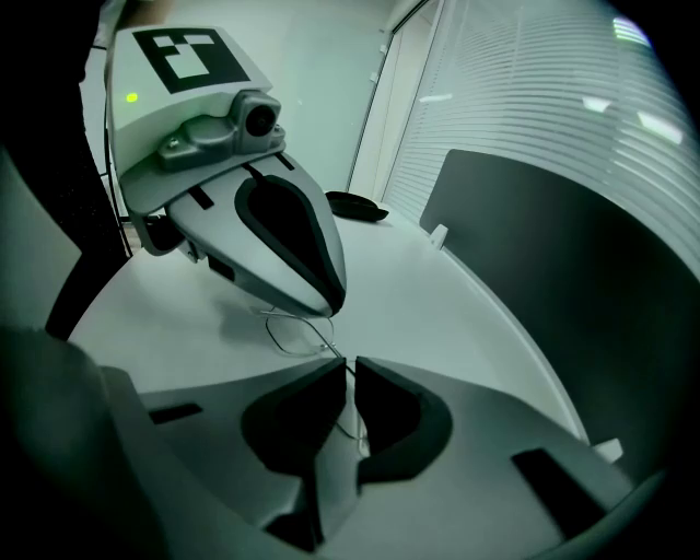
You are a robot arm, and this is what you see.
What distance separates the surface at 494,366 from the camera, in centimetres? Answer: 14.2 cm.
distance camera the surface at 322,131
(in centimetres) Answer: 106.8 cm.
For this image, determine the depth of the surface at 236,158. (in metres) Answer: 0.086 m.
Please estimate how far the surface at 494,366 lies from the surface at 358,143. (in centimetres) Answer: 160.2 cm.
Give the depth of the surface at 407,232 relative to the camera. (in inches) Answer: 16.5 in.
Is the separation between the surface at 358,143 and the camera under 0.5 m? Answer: No.
